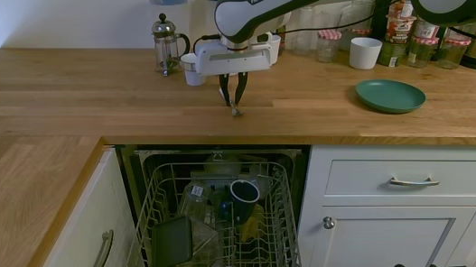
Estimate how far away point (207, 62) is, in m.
0.880
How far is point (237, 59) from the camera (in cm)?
89.8
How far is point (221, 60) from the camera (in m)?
0.887
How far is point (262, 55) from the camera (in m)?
0.911
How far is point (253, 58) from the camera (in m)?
0.908
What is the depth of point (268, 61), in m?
0.926
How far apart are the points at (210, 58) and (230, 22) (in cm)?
19.1
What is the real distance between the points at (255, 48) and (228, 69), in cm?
8.2
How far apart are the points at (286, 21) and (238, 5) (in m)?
0.148
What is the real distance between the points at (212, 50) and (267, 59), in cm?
15.1
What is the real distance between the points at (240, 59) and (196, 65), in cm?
11.2
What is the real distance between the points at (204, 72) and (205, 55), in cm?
4.4
